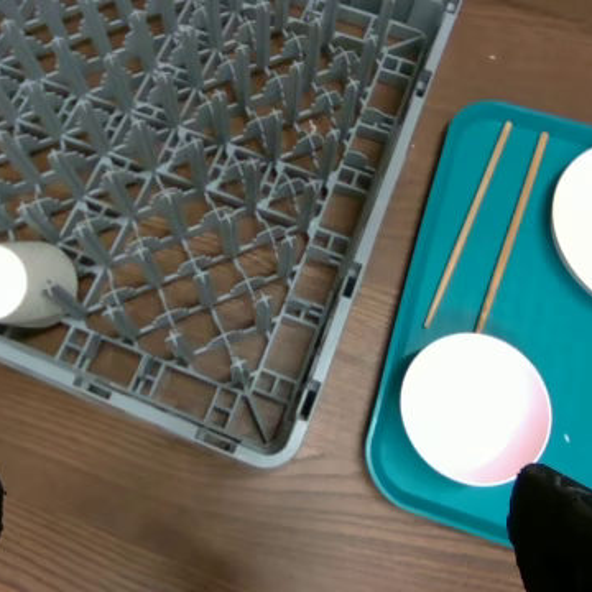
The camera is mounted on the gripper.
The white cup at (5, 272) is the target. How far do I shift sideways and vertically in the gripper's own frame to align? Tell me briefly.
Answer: Move 18.6 cm to the left and 8.3 cm down.
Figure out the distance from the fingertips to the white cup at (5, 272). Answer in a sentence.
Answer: From the fingertips, the distance to the white cup at (5, 272) comes to 35.3 cm.
